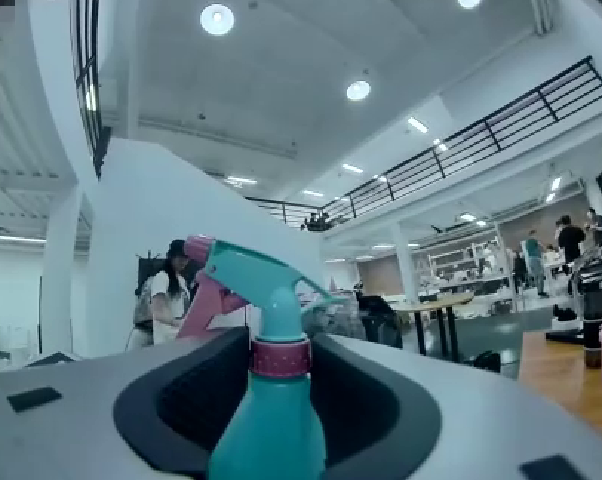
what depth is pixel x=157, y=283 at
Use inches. About 61.5 in
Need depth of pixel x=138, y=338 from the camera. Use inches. About 62.5 in
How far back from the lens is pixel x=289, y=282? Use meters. About 0.122 m
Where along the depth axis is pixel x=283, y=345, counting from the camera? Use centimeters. About 9.4 cm
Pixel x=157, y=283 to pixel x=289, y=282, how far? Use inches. About 72.9 in
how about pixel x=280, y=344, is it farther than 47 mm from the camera Yes
